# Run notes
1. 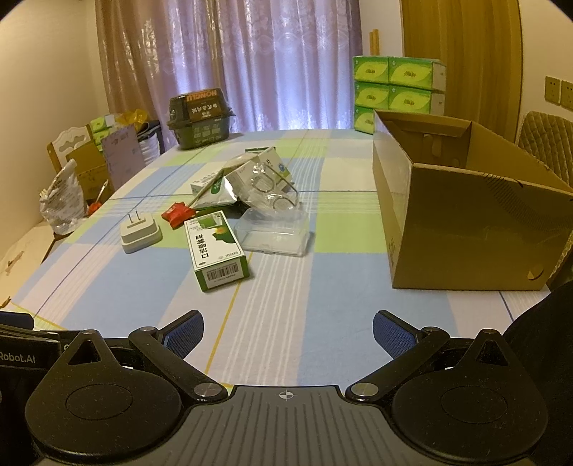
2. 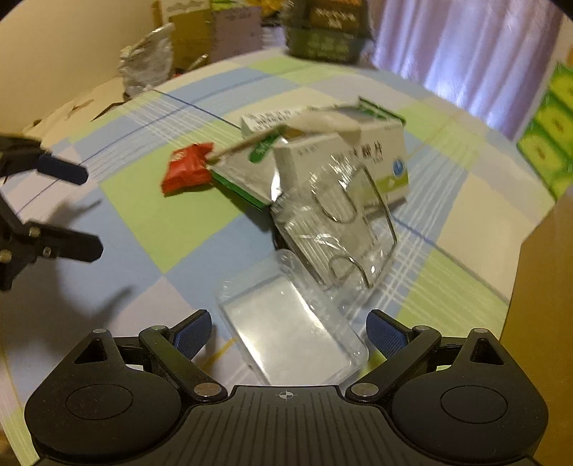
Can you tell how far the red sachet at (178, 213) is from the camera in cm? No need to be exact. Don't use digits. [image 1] Forty centimetres
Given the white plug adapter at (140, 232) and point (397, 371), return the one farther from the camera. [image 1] The white plug adapter at (140, 232)
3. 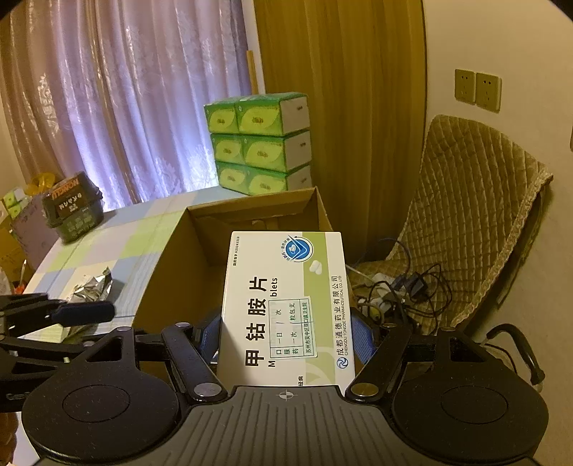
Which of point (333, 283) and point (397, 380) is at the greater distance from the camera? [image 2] Point (333, 283)
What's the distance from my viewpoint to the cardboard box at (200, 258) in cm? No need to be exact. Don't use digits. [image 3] Forty-four centimetres
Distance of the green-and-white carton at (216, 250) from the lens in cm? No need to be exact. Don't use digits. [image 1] Twenty-eight centimetres
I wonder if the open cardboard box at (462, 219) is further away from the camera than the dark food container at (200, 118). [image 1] No
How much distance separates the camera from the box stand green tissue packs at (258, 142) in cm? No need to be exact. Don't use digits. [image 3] Fifty-six centimetres
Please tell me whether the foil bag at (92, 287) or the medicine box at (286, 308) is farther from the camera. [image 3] The foil bag
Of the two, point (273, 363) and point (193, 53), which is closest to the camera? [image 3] Point (273, 363)
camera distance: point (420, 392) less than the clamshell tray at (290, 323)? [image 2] Yes
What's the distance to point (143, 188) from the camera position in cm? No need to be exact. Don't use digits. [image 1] Fifty-five centimetres
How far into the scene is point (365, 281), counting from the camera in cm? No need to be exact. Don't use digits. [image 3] Seventy-seven centimetres
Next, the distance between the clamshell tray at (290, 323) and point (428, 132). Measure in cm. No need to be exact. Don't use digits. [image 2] Thirty-five centimetres
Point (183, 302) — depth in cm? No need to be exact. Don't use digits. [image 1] Twenty-seven centimetres
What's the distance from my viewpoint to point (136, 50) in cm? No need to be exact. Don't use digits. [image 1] One hundred twenty-seven centimetres
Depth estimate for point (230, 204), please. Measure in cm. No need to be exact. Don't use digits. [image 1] Thirty-nine centimetres
